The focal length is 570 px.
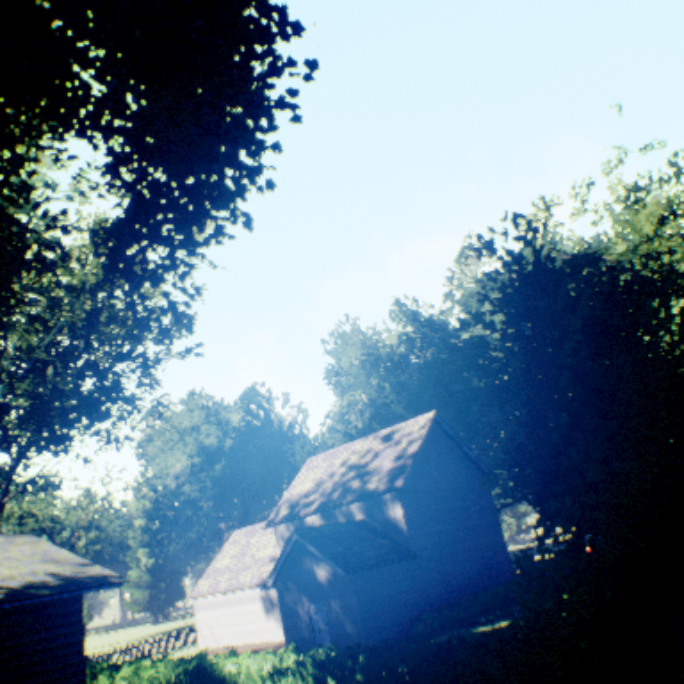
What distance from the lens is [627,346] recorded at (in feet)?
33.3

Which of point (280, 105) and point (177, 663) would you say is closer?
point (280, 105)

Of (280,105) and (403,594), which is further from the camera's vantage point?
(403,594)

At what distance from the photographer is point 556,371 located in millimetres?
10139

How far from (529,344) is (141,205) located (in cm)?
889

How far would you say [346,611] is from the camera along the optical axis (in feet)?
83.6

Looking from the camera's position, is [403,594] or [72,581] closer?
[72,581]

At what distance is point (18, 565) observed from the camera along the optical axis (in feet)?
46.5

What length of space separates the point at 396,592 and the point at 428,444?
32.0 feet

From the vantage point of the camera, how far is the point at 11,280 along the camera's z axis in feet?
54.8

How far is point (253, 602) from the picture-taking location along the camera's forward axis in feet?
120

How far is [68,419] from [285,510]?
1553 cm

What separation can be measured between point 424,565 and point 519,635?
18562 mm

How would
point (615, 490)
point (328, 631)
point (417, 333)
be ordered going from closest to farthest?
point (615, 490) → point (328, 631) → point (417, 333)

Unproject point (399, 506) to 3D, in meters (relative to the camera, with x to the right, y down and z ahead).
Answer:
(3.05, 8.83, 30.30)

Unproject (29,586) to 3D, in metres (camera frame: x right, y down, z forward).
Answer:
(-7.21, 5.65, 12.52)

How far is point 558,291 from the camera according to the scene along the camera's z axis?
9.73 metres

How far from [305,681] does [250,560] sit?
89.2 feet

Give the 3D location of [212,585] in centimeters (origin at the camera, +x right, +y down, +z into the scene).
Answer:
(-939, 1767, 4016)

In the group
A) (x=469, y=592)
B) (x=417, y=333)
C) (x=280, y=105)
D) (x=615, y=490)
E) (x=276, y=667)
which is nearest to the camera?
(x=615, y=490)

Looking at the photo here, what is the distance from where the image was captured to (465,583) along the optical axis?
31.9 metres

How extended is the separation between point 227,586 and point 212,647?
167 inches

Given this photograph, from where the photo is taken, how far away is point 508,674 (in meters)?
10.6
